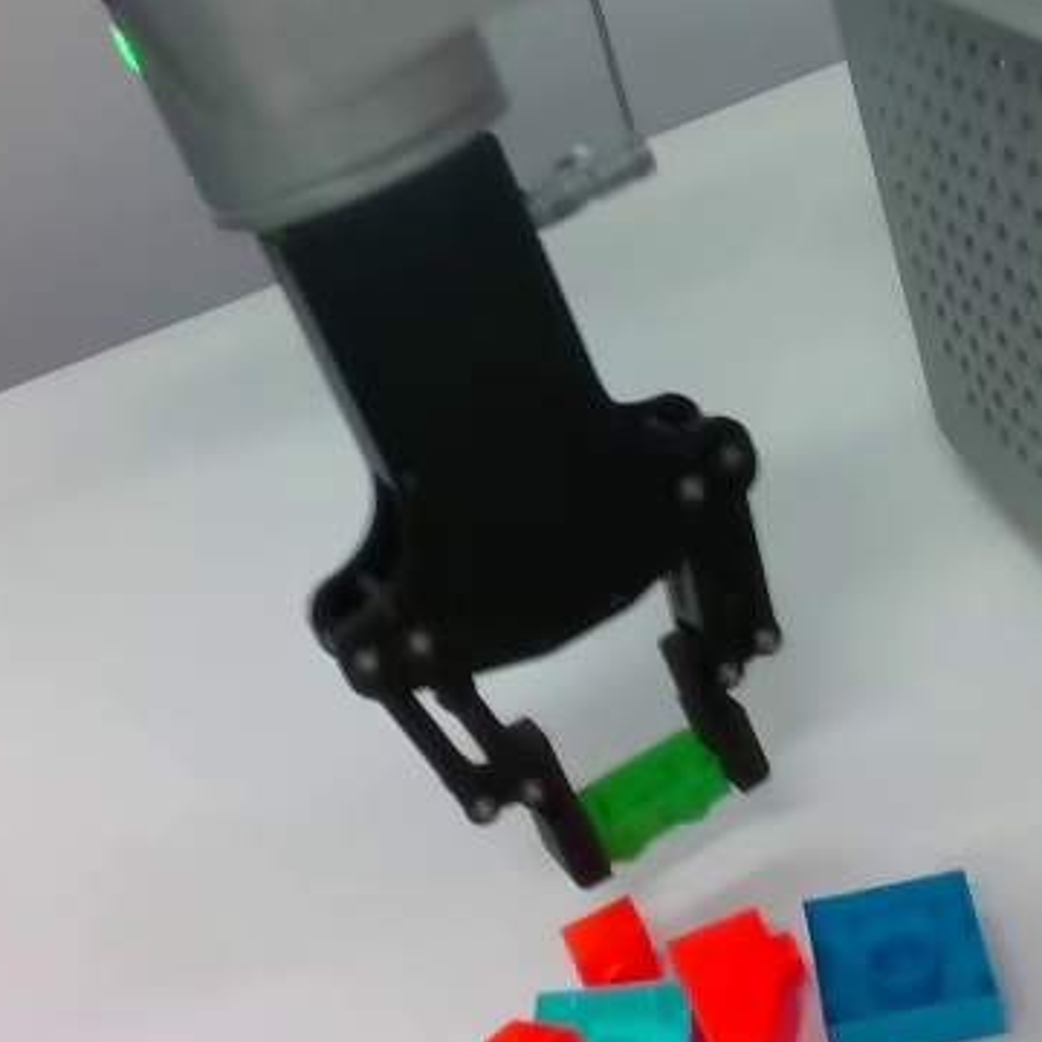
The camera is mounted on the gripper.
Grasp planning: width of the small green block at (652,791)?
0.6 in
Give me a length estimate for the small green block at (652,791).
1.1 in
Give me the depth of the small green block at (652,791).
14.0 in
